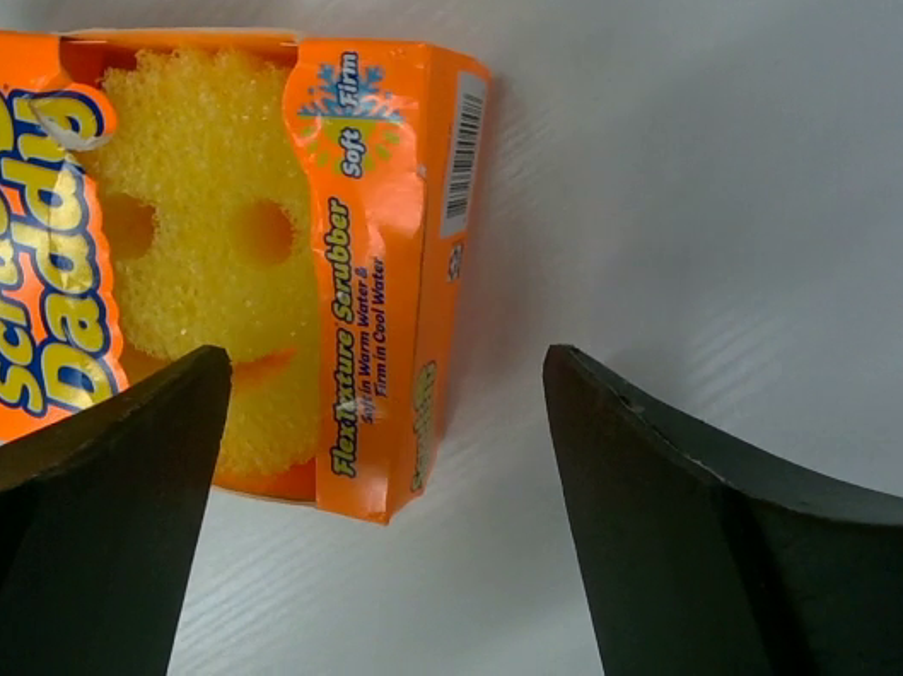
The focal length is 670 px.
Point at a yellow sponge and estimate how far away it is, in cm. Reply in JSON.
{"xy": [200, 180], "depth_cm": 14.6}
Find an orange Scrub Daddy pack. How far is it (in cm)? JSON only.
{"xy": [139, 197], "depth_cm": 15.0}
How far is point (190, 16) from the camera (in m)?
0.183
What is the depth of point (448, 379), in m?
0.174
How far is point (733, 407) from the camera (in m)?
0.162
